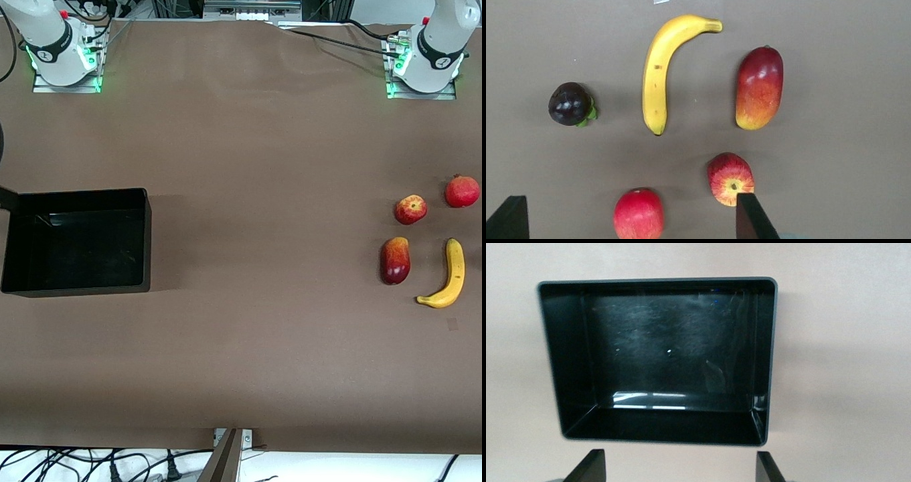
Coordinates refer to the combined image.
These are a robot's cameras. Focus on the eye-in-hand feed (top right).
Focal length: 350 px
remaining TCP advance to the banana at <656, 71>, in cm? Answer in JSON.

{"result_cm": 33.4}

